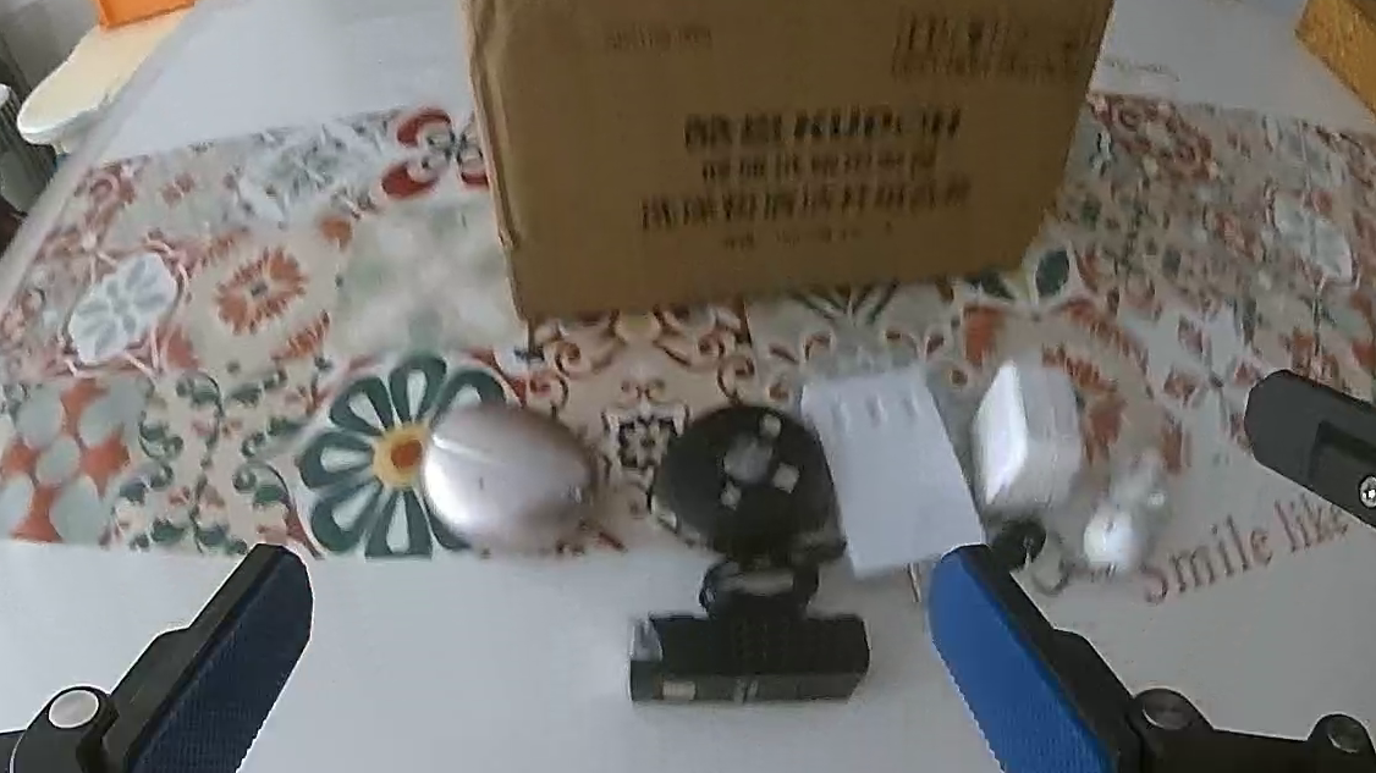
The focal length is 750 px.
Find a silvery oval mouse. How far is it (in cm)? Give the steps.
Position in the image: (507, 480)
Edges: (422, 487), (601, 467)
Size in pixels = sqrt((601 - 422)^2 + (487 - 467)^2) = 180 px
Physical size: about 6.0 cm
Depth = focal length * physical size / size in pixels = 750 * 6.0 / 180 = 25.0 cm
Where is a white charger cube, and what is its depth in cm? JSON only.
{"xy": [1029, 435], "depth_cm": 21.5}
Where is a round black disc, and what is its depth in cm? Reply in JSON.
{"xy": [746, 480], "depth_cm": 23.3}
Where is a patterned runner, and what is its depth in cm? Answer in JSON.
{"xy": [202, 291], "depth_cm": 34.1}
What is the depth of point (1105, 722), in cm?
6.1
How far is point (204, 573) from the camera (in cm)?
24.3
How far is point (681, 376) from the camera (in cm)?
29.3
